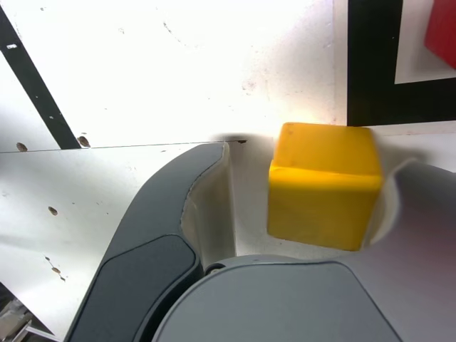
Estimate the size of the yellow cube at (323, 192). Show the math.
Actual size ≈ 5.4 cm
Edge pixels: (320, 245), (329, 125)
Size in pixels = √((329 - 320)² + (245 - 125)²) = 120 px
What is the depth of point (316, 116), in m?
0.131
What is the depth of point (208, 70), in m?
0.134
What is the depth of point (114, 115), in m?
0.167
